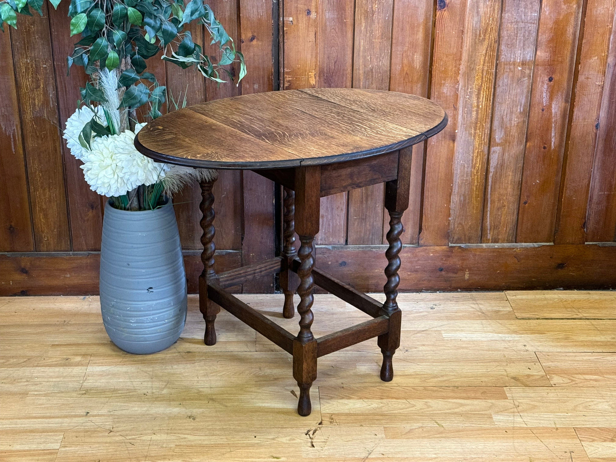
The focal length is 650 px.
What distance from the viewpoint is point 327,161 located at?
1418 mm

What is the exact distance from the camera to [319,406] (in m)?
1.78

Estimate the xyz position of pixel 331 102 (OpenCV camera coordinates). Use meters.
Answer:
(0.07, -0.36, 1.83)

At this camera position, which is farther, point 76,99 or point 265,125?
point 76,99

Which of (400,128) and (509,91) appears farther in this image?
(509,91)

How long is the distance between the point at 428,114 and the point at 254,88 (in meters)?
0.67

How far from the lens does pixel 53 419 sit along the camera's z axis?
1712 millimetres

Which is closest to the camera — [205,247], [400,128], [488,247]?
[400,128]

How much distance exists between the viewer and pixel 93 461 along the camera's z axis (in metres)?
1.56

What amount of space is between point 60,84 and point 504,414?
1.68 m

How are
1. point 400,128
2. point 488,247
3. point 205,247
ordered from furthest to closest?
point 488,247 > point 205,247 > point 400,128

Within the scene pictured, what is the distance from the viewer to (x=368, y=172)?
5.34ft

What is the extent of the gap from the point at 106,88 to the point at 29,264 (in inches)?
34.6

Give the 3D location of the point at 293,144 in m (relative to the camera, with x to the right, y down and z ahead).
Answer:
(-0.03, -0.20, 1.49)

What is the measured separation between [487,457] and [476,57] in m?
1.28

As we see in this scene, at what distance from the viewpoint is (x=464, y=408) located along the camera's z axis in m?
1.77

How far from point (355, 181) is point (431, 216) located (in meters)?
0.79

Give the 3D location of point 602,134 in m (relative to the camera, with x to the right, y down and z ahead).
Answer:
(1.03, -0.34, 2.28)

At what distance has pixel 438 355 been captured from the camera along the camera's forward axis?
202 centimetres

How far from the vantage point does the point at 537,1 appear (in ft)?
6.98

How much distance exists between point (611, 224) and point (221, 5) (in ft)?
5.16

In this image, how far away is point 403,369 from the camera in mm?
1947
